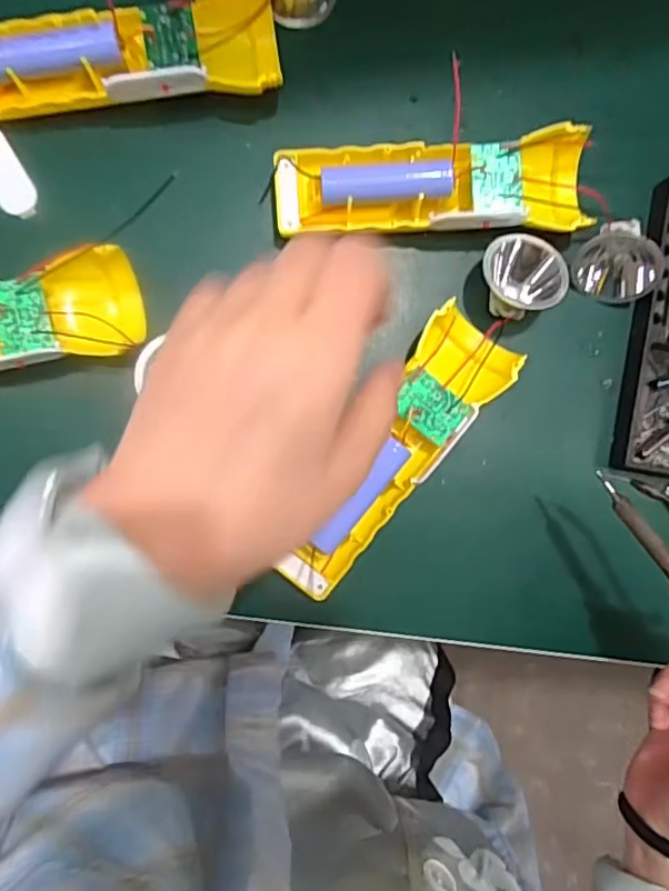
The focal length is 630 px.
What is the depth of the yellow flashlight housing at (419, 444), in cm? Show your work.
Edges: (485, 333), (289, 580)
Physical size ~ 16.2 cm
Size in pixels = sqrt((485 - 289)**2 + (580 - 333)**2) = 315 px
Distance from the camera = focal length * physical size / size in pixels = 630 * 16.2 / 315 = 32.4 cm
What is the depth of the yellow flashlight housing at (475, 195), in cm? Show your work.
Edges: (272, 189), (579, 177)
Physical size ~ 16.0 cm
Size in pixels = sqrt((579 - 272)**2 + (189 - 177)**2) = 307 px
Distance from the camera = focal length * physical size / size in pixels = 630 * 16.0 / 307 = 32.8 cm
